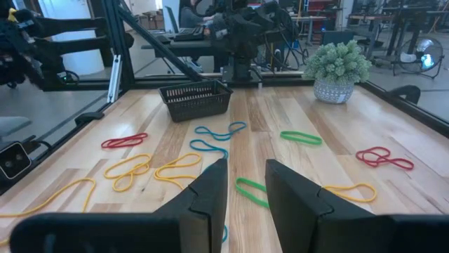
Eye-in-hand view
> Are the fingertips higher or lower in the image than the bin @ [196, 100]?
Lower
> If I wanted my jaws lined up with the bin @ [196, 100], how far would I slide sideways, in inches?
Left by 3 in
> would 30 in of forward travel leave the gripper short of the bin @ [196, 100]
No
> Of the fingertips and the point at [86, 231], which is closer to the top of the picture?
The fingertips
